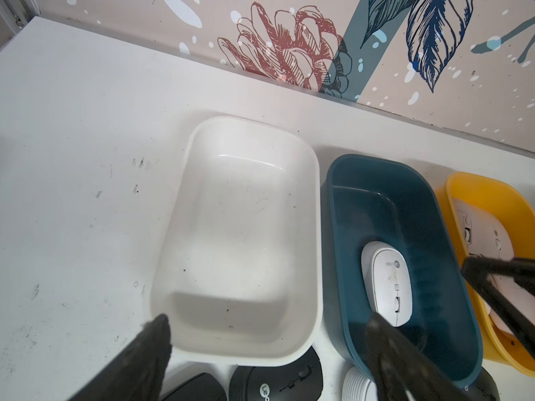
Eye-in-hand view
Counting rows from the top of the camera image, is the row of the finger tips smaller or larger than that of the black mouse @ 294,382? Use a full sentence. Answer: The row number is smaller for the finger tips.
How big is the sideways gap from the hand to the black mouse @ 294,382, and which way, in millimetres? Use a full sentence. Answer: The horizontal offset in the image from the tool tip to the black mouse @ 294,382 is 26 millimetres to the right.
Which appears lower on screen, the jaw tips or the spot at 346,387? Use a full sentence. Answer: In the shot, the spot at 346,387 appears lower than the jaw tips.
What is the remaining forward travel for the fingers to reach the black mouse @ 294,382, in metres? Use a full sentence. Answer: Depth-wise, along the approach, the black mouse @ 294,382 lies in front of the fingers by 0.056 metres.
